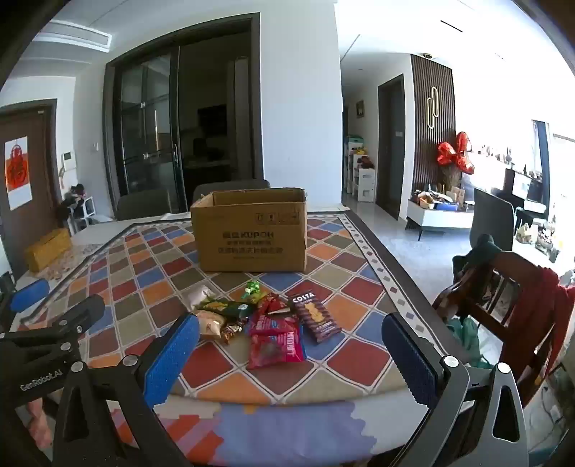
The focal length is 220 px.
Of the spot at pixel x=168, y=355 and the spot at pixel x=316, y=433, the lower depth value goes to the spot at pixel x=168, y=355.
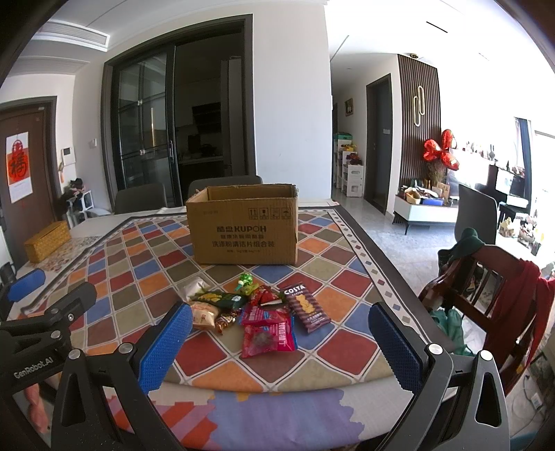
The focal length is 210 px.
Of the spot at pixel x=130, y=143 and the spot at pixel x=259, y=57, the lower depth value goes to the spot at pixel x=259, y=57.
